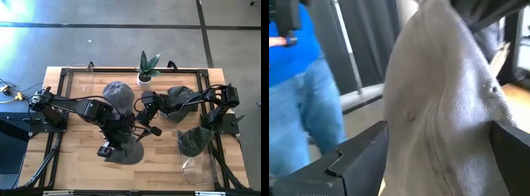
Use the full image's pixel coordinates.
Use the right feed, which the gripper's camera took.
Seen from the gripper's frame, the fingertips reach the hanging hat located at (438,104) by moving 0.2 centimetres left, 0.8 centimetres up and 1.1 centimetres forward.
